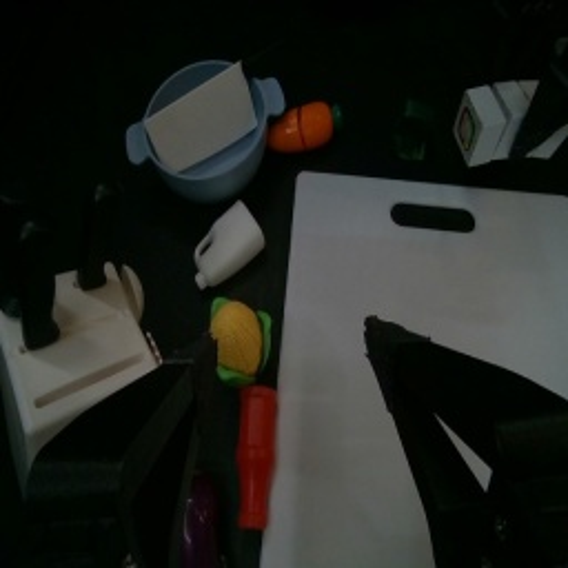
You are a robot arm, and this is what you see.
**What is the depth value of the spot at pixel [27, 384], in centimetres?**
approximately 16.9 centimetres

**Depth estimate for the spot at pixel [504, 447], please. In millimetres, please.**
approximately 72 millimetres

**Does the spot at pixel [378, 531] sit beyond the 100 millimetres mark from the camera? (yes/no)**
yes

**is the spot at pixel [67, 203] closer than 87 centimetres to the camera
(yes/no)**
yes

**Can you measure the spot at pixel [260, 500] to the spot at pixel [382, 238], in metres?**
approximately 0.217 metres

